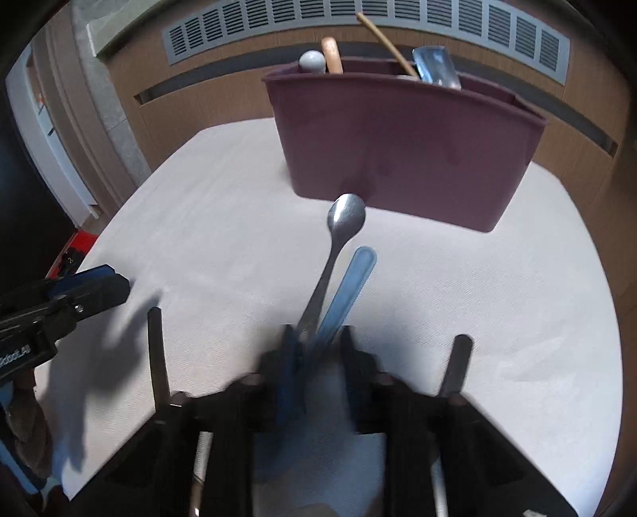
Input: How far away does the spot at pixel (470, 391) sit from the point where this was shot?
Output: I'd say 4.0 inches.
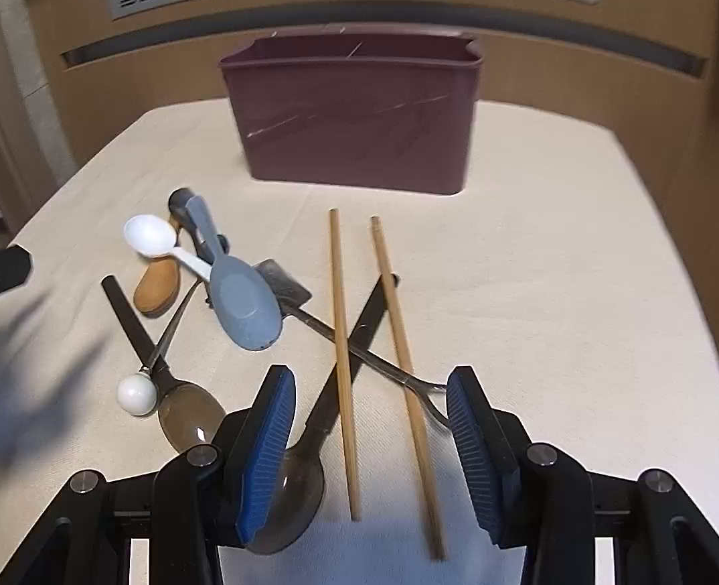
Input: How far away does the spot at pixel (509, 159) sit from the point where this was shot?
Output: I'd say 13.1 inches.
